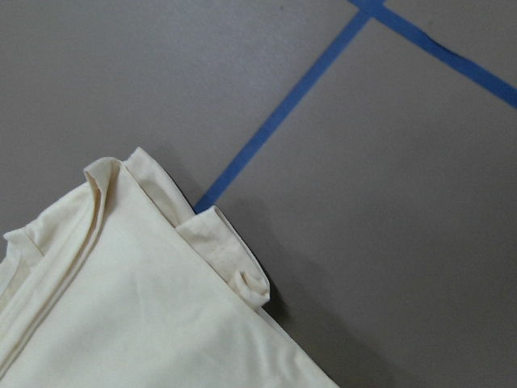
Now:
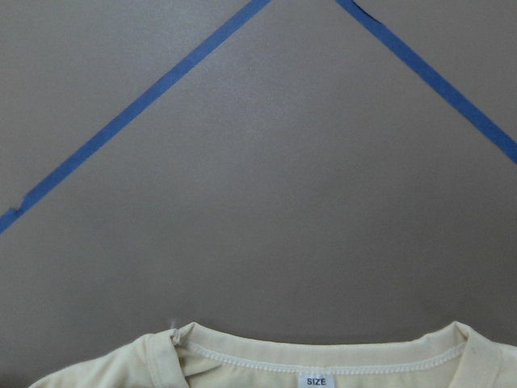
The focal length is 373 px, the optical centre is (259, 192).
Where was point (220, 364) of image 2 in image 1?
out of view
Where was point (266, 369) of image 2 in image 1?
out of view
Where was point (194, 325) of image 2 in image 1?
out of view
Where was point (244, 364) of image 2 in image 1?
out of view
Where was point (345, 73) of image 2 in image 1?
[434, 119]
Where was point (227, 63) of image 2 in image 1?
[304, 126]
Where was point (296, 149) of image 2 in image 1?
[393, 209]
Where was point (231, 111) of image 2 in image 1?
[316, 176]
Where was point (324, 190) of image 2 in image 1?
[430, 250]
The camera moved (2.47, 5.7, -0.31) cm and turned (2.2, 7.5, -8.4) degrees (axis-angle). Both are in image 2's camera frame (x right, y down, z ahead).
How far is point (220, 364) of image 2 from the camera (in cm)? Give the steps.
Same point in image 1: out of view, so can't triangulate
Estimated depth ≈ 22.3 cm
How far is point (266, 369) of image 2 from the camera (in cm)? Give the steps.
Same point in image 1: out of view, so can't triangulate
Estimated depth ≈ 21.9 cm
